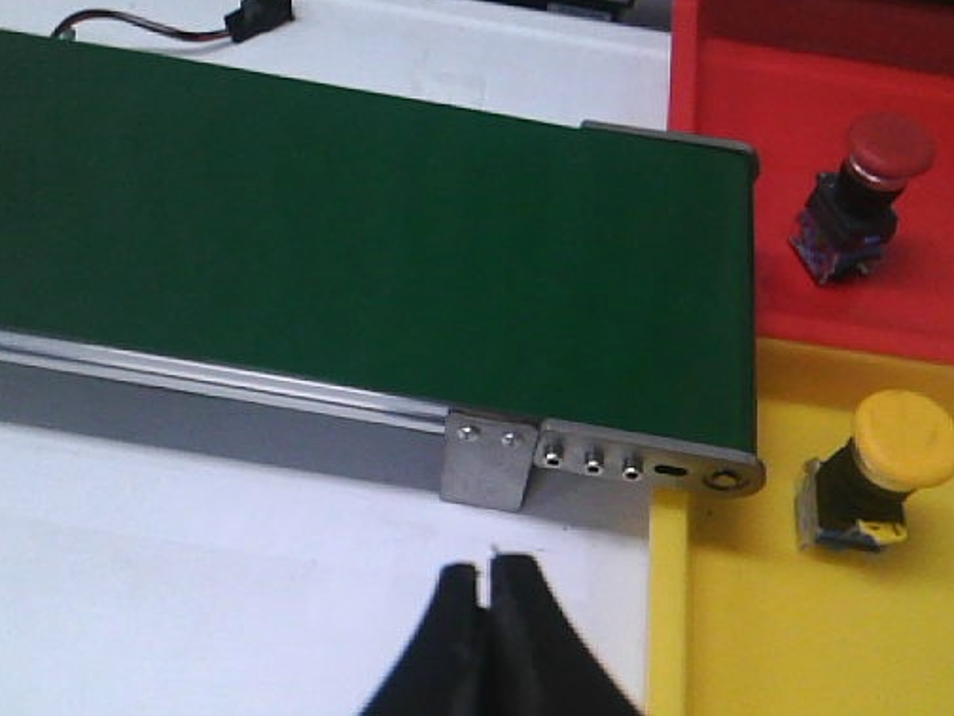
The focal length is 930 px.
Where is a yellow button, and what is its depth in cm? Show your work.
Position in the image: (909, 442)
Endpoints: (907, 391), (907, 491)
Size in pixels = 491 - 391 = 100 px
True size: about 3.7 cm
Distance = focal length * true size / size in pixels = 930 * 3.7 / 100 = 34.4 cm
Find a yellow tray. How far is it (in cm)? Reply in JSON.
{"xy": [892, 701], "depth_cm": 35.1}
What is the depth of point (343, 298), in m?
0.348
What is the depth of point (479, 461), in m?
0.349
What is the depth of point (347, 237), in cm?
36.4
